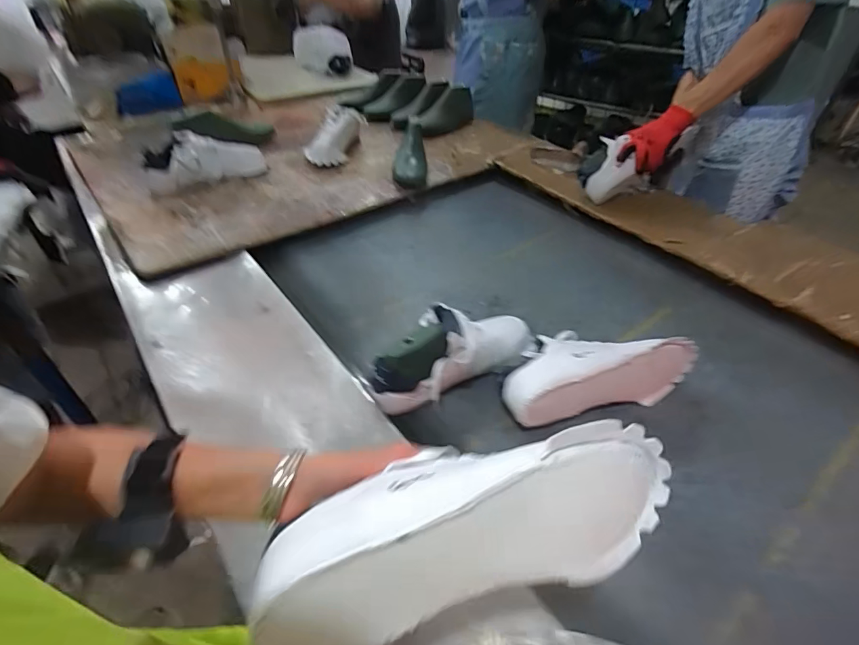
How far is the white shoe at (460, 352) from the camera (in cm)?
69.9
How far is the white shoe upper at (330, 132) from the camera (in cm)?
130.8
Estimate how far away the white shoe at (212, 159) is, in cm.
111.2
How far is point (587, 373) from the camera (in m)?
0.633
